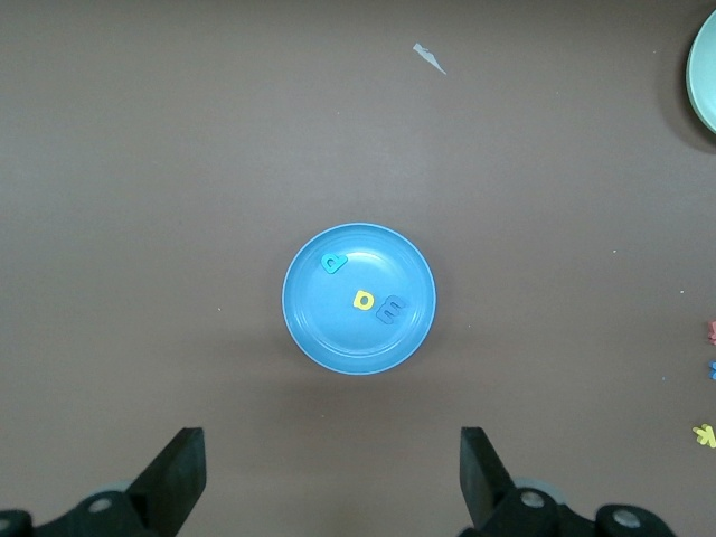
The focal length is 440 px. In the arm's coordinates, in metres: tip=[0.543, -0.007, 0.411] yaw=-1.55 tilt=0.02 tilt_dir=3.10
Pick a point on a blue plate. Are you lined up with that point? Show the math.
Blue plate: at (359, 284)
Spot straight below the gripper: (354, 286)
Offset right in the picture ≈ 0.006 m
Offset up in the picture ≈ 0.002 m
Picture right, in the arm's axes = (cos(yaw), sin(yaw)) = (cos(-1.55), sin(-1.55)) = (0.021, -1.000)
Picture up, in the arm's axes = (-sin(yaw), cos(yaw)) = (1.000, 0.021)
Move = offset right × picture right + offset up × picture up = 0.006 × (0.021, -1.000) + 0.002 × (1.000, 0.021) = (0.002, -0.006) m
New position = tip + move = (0.543, -0.007) + (0.002, -0.006) = (0.545, -0.013) m
Length of the move = √(0.002² + (-0.006)²) = 0.006 m
Lined up (within 0.02 m)? 0.006 < 0.02, so yes
